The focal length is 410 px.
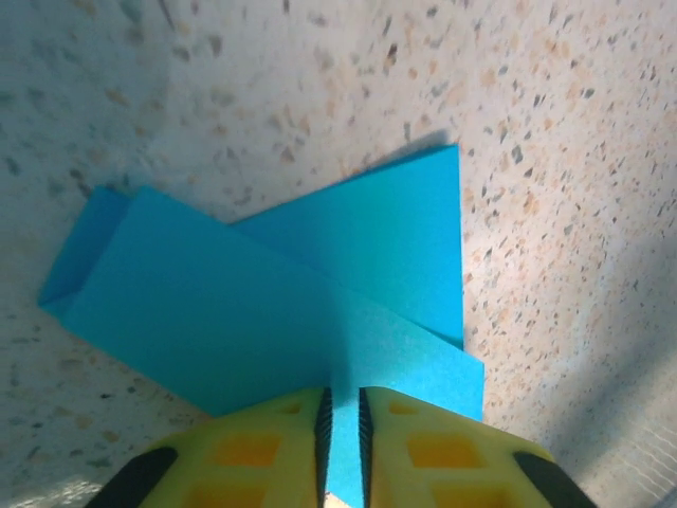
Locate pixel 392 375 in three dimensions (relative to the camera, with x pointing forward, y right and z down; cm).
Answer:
(10.0, 1.3, 3.0)

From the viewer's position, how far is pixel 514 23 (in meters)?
0.08

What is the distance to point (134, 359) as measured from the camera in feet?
0.21

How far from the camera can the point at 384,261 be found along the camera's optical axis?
8.7 centimetres

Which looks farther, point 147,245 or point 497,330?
point 497,330

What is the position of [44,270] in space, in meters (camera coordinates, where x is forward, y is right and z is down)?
(0.055, -0.040, 0.002)

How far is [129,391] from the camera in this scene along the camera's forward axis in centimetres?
6.8

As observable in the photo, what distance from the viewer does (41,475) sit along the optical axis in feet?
0.21

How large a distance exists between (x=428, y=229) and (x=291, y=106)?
41mm

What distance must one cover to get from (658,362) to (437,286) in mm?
211

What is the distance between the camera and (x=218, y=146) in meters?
0.06

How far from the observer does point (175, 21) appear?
5.3 cm

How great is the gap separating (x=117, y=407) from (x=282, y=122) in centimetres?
5.4

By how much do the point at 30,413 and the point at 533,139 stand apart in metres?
0.11

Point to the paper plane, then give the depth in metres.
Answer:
[287, 307], 0.077 metres

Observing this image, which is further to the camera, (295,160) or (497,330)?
(497,330)

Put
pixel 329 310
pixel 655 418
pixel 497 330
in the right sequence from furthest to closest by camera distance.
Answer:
1. pixel 655 418
2. pixel 497 330
3. pixel 329 310

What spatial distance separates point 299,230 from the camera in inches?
2.91
